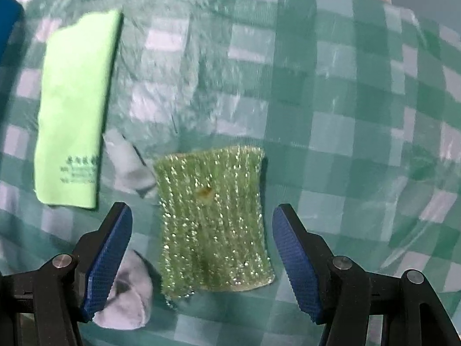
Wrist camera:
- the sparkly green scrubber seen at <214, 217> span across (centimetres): 7
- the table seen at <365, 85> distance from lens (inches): 7
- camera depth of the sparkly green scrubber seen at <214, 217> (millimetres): 177
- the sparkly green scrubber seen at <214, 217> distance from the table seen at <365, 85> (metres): 0.16
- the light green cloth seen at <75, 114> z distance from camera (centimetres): 21
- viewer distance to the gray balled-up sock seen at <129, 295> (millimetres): 155
